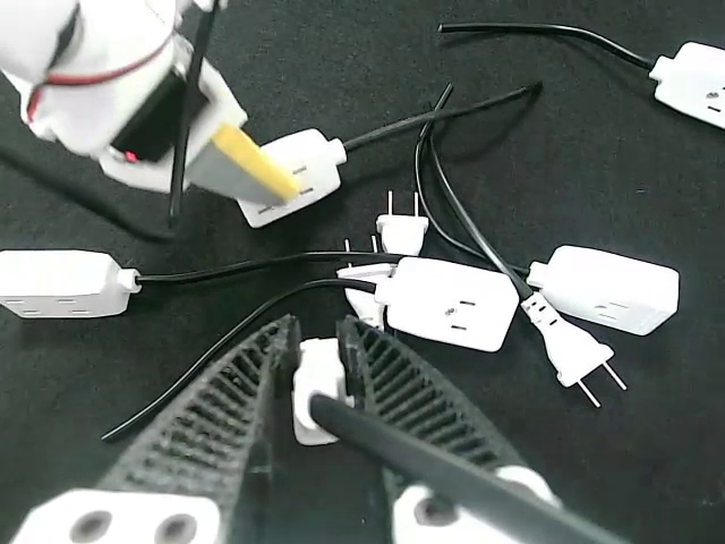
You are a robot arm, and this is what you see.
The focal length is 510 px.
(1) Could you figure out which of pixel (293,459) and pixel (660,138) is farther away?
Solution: pixel (660,138)
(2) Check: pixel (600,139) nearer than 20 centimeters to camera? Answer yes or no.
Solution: No
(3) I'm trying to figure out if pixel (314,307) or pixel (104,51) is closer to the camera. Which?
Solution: pixel (104,51)
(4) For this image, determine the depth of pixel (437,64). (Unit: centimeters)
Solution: 28.7
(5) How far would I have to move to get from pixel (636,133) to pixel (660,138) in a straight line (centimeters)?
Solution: 1.2
